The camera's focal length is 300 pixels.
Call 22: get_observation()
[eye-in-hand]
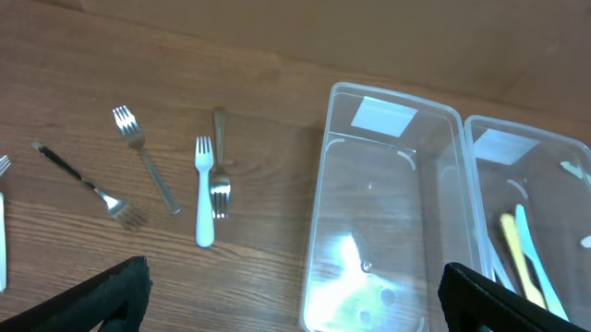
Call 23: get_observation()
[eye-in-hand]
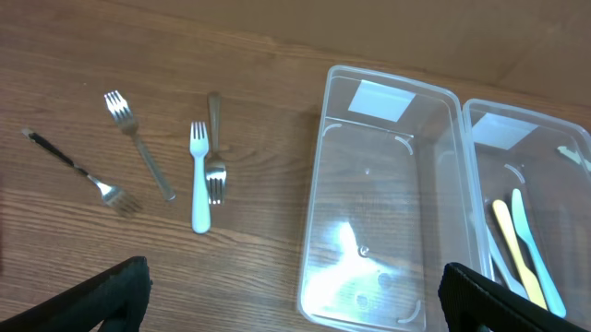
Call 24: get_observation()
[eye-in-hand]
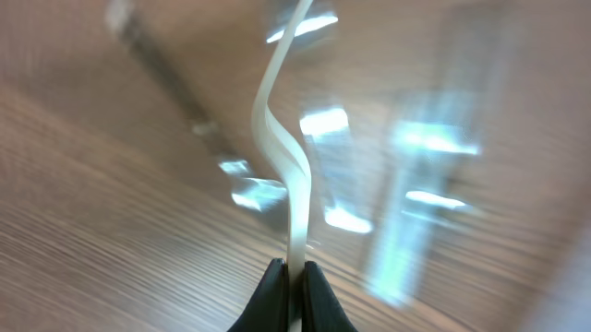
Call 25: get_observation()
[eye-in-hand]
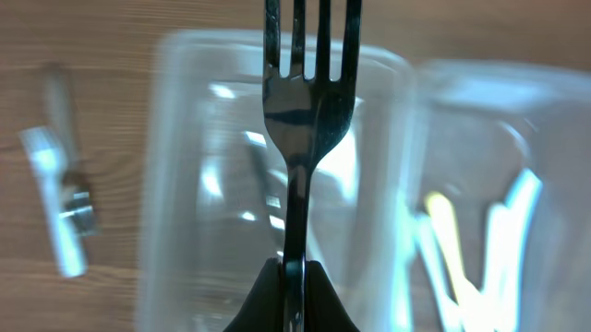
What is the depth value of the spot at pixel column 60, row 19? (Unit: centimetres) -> About 31.8 centimetres.
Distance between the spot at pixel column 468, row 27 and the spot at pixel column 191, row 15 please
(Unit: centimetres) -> About 30.5 centimetres.
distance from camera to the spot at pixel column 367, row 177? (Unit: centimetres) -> About 32.6 centimetres.
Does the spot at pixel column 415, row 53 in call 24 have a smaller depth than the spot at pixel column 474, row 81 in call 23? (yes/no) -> Yes.
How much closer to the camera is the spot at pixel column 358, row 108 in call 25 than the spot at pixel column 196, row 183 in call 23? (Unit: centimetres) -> 6.5 centimetres.
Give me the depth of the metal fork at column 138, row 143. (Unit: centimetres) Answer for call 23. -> About 41.0 centimetres.
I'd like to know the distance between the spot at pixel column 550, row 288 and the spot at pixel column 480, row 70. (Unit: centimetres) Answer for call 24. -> About 17.9 centimetres.
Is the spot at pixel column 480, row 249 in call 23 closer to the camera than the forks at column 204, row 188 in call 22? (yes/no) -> Yes.
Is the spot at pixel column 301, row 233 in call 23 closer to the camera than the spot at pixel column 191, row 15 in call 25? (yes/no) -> No.
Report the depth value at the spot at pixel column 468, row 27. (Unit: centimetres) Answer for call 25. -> About 33.0 centimetres.
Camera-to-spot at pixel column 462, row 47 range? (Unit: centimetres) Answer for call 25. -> About 33.0 centimetres.
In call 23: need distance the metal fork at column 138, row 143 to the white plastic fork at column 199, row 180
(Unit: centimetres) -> About 10.5 centimetres.
